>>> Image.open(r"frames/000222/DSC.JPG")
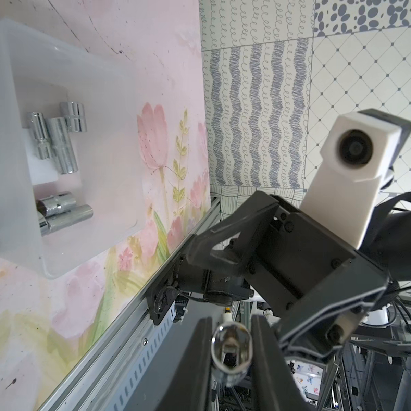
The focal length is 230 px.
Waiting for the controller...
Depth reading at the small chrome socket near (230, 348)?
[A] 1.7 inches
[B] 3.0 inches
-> [B] 3.0 inches
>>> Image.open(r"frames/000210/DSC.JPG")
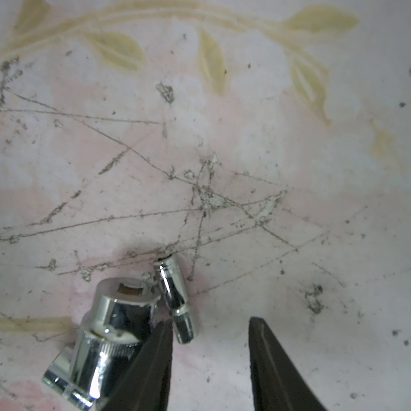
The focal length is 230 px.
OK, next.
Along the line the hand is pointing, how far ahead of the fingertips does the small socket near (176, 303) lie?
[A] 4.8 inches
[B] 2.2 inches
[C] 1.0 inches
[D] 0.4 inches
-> [D] 0.4 inches
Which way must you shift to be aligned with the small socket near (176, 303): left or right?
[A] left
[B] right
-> [A] left
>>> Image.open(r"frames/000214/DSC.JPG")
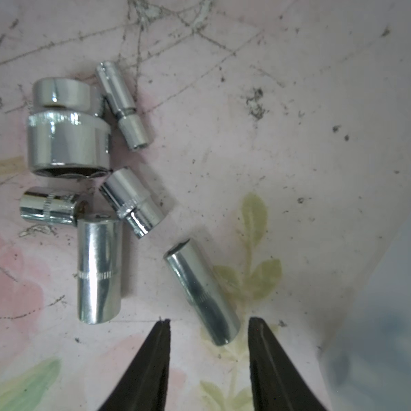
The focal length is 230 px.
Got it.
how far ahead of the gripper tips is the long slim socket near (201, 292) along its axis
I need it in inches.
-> 0.6 inches.
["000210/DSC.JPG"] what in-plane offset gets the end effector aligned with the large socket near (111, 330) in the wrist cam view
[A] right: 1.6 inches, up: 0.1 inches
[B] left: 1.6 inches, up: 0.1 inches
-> [B] left: 1.6 inches, up: 0.1 inches
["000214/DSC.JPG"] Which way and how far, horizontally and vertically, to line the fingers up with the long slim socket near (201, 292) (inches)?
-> Left: 0.1 inches, up: 0.2 inches.
